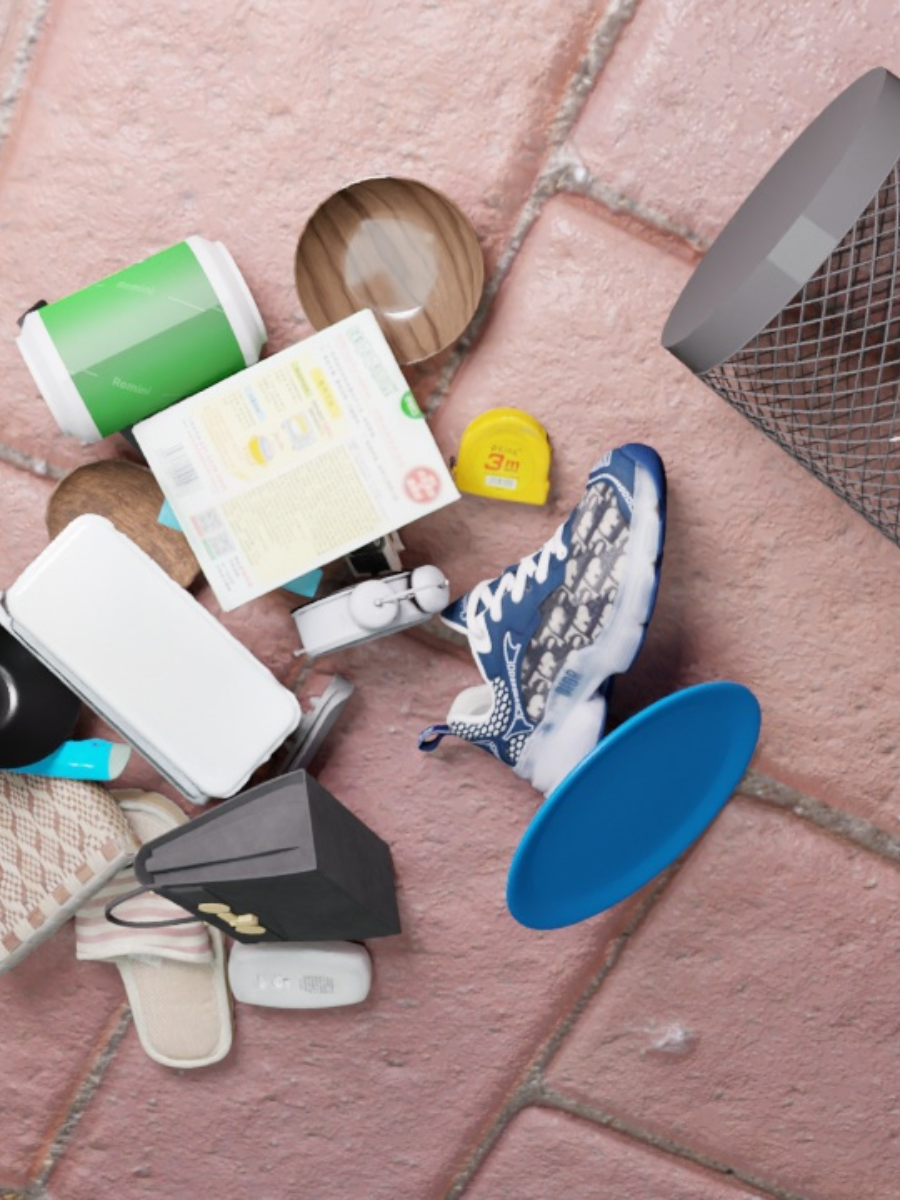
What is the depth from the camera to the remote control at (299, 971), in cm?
121.8
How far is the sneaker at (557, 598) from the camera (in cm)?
103.2
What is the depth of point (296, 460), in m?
0.953
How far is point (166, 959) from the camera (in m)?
1.180
